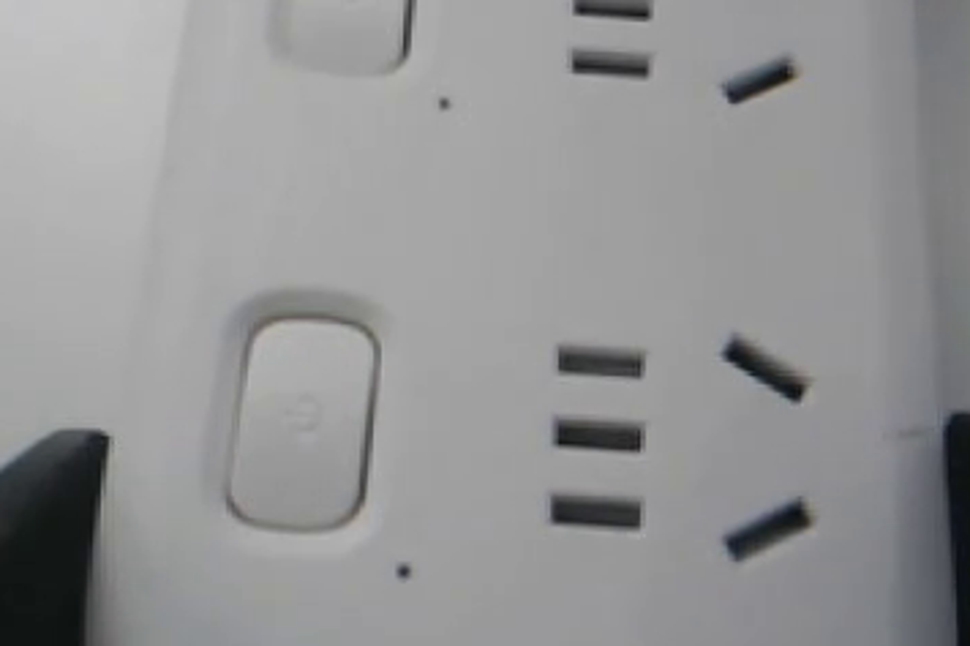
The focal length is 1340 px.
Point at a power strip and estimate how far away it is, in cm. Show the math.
Location: (524, 516)
Opposite edges: (156, 248), (922, 248)
Span in the image = 922 − 156 = 766 px
True span ≈ 6.5 cm
Distance = focal length × true span ÷ span in the image = 1340 × 6.5 ÷ 766 = 11.4 cm
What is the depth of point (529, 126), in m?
0.115
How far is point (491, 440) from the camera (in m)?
0.106
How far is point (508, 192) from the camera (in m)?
0.113
